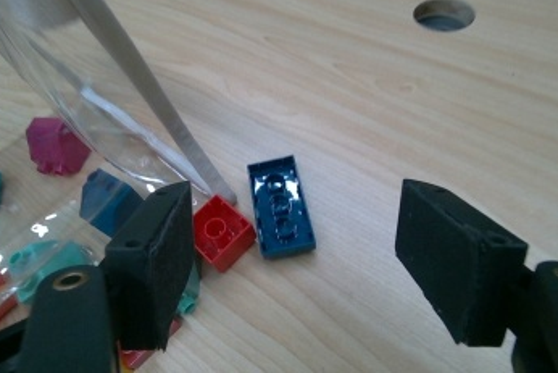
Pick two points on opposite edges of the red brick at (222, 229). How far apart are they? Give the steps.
Physical size ≈ 3.3 cm
Endpoints: (199, 253), (240, 212)
Size in the image = √((240 − 199)² + (253 − 212)²) = 58 px
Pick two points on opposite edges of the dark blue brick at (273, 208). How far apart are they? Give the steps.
Physical size ≈ 3.1 cm
Endpoints: (255, 213), (303, 202)
Size in the image = √((303 − 255)² + (213 − 202)²) = 49 px
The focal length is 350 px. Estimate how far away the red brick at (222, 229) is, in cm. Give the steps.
Distance = focal length × physical size / size in the image = 350 × 3.3 / 58 = 19.9 cm
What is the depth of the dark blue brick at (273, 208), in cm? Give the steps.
Distance = focal length × physical size / size in the image = 350 × 3.1 / 49 = 22.1 cm
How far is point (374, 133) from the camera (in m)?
0.25
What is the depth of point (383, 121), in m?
0.25
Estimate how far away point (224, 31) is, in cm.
33.8
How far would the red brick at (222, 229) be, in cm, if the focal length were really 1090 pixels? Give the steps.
Distance = focal length × physical size / size in the image = 1090 × 3.3 / 58 = 62.0 cm
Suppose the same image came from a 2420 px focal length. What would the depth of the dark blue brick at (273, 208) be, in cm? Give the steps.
Distance = focal length × physical size / size in the image = 2420 × 3.1 / 49 = 153.1 cm
